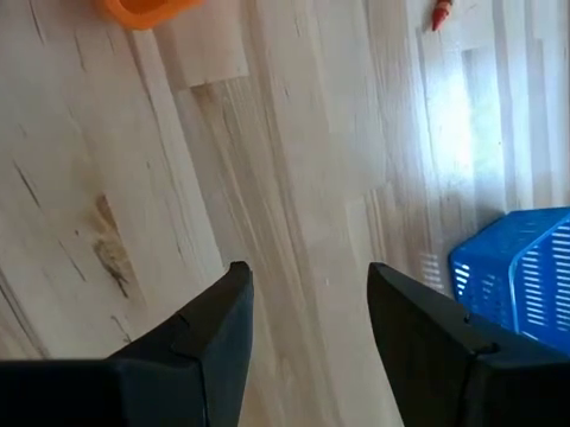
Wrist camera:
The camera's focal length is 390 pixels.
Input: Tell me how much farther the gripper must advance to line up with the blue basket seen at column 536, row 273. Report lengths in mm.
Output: about 214 mm
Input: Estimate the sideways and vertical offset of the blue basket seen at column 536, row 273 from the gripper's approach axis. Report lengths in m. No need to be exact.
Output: right 0.22 m, then down 0.12 m
